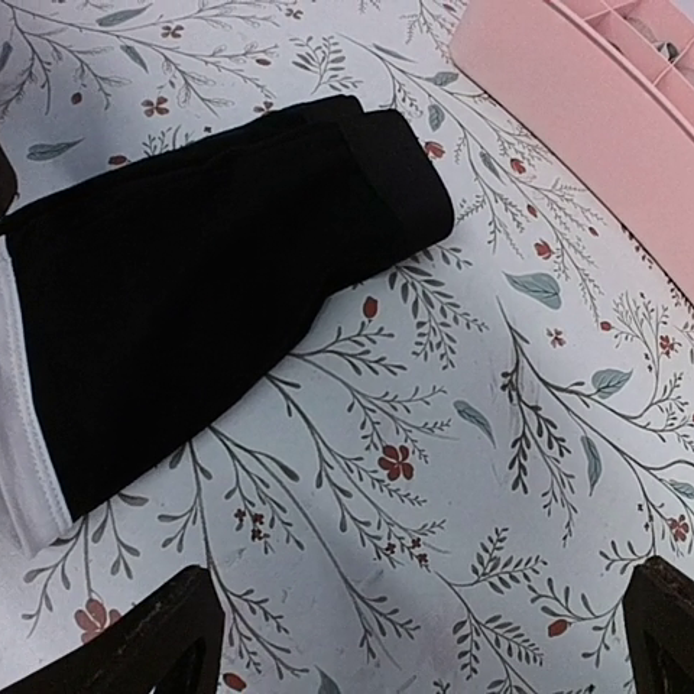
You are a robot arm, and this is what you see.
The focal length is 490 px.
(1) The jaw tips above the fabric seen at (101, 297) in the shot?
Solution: no
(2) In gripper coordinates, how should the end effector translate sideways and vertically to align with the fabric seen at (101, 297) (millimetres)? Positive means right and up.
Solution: [-105, 42]
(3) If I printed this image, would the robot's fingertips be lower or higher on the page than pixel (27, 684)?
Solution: higher
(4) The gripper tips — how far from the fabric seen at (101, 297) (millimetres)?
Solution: 134
